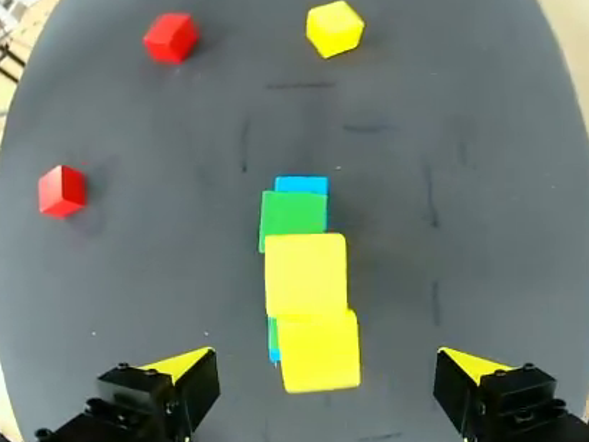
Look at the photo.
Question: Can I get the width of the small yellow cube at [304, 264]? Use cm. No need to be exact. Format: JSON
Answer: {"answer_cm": 3}

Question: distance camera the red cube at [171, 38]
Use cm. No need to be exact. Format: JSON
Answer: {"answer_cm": 16}

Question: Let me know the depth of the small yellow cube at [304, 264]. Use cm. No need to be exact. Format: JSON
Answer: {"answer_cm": 11}

